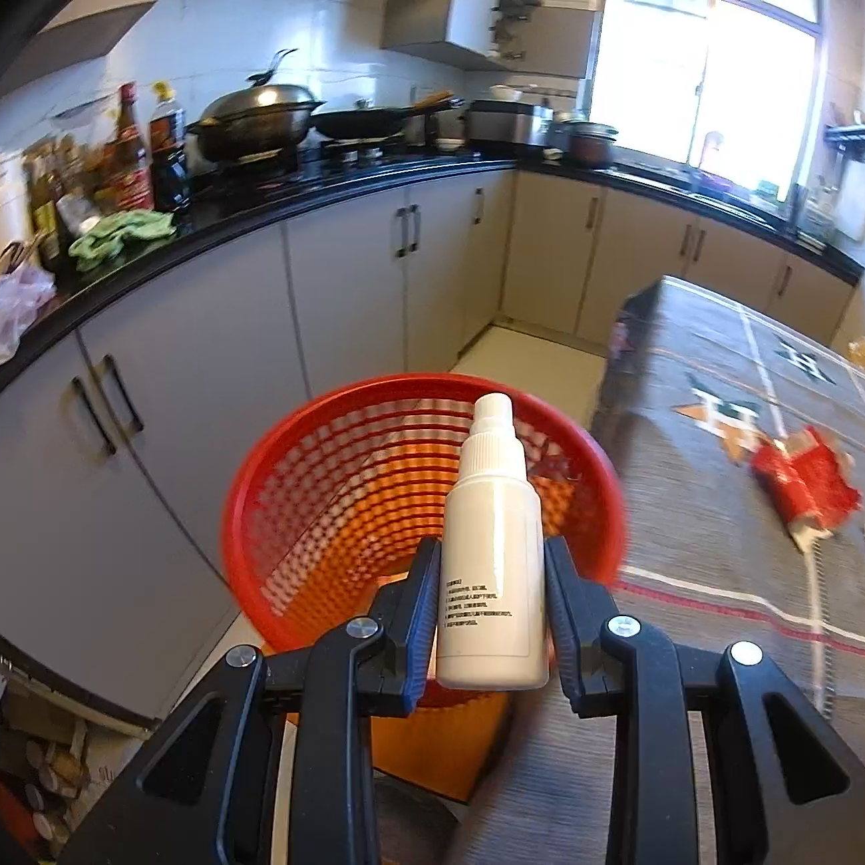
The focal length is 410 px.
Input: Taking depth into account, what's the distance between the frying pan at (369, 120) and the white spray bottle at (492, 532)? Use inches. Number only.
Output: 47.9
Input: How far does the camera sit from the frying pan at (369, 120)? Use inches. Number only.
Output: 32.7
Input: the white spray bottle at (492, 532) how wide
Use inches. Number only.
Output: 1.1
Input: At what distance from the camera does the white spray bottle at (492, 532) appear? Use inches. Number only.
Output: 4.2
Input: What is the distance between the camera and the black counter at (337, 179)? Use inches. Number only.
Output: 25.7
